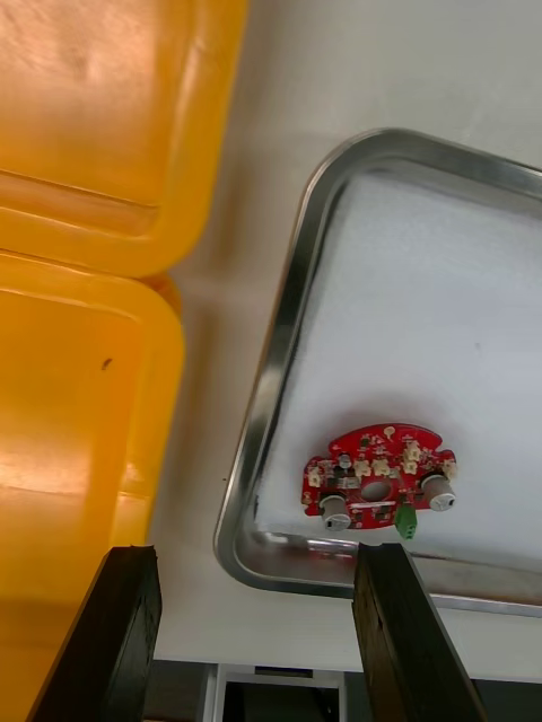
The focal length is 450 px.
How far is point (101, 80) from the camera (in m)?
0.191
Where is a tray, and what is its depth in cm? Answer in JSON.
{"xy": [313, 560], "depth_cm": 28.8}
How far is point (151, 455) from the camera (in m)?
0.183
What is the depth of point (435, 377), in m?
0.256
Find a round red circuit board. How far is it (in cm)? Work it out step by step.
Pixel: (373, 475)
Opposite edges: (305, 506), (437, 450)
Apparent span = sqrt((437 - 305)^2 + (506 - 450)^2) = 143 px
Actual span: about 8.6 cm
Distance = focal length * actual span / apparent span = 450 * 8.6 / 143 = 27.1 cm
